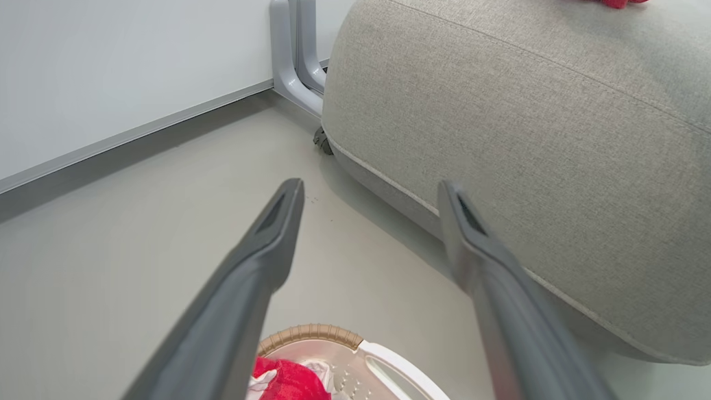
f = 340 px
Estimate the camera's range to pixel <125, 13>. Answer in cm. 41.4
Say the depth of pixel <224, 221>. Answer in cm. 51.8
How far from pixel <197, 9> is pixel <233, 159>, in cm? 25.0
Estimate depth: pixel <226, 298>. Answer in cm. 6.6
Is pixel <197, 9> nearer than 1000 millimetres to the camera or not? Yep.
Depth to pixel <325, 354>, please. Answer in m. 0.293
